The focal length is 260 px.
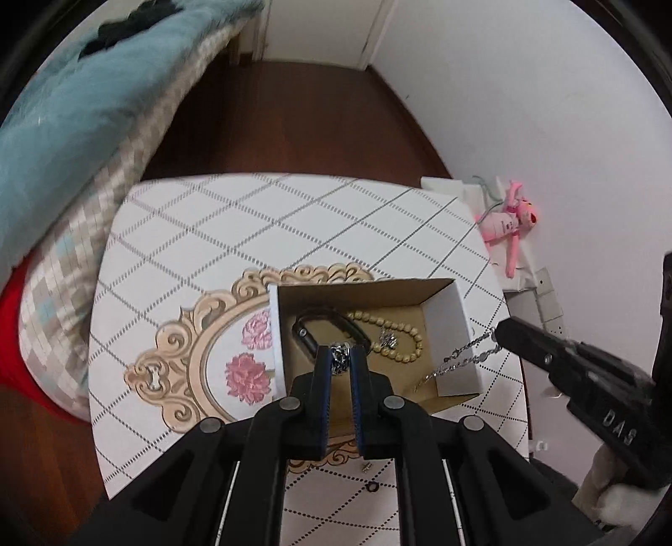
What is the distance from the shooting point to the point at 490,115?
718 mm

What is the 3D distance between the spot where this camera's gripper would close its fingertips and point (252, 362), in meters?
0.131

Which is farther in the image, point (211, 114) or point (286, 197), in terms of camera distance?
point (211, 114)

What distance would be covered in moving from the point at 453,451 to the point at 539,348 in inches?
3.26

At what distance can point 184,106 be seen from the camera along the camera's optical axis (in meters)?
0.948

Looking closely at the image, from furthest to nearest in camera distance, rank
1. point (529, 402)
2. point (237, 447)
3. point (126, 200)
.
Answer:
point (529, 402)
point (126, 200)
point (237, 447)

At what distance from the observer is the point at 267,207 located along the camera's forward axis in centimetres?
29.7

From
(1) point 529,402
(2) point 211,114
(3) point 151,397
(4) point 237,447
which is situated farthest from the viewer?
(2) point 211,114

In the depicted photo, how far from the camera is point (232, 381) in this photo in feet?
0.703

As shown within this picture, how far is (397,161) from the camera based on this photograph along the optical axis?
1.115 metres

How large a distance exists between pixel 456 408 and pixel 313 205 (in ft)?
1.003

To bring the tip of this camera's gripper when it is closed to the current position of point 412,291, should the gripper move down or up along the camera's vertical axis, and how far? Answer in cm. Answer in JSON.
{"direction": "up", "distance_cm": 2.8}

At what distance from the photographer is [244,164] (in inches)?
34.64

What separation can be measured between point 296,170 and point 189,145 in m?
0.503

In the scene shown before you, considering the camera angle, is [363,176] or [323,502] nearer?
[323,502]

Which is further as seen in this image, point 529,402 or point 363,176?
point 363,176

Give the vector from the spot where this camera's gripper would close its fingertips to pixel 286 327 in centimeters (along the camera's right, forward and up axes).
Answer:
(-5.0, 11.4, -0.6)

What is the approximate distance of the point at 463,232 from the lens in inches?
14.64

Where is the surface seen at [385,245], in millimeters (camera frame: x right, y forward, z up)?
(59, 318, 49)

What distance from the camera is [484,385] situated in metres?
0.278

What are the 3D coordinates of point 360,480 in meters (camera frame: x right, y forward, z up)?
(0.022, 0.203, -0.194)

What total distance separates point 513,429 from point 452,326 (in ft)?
0.695

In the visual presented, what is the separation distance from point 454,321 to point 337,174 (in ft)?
2.901

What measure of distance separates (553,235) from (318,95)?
4.573 ft

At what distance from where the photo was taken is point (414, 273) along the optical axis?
31.3cm

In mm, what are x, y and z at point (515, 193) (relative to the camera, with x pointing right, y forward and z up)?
(589, 671, 304)

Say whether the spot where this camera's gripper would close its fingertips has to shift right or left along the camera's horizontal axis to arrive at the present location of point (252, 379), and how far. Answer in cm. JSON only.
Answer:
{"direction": "left", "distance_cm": 8.0}
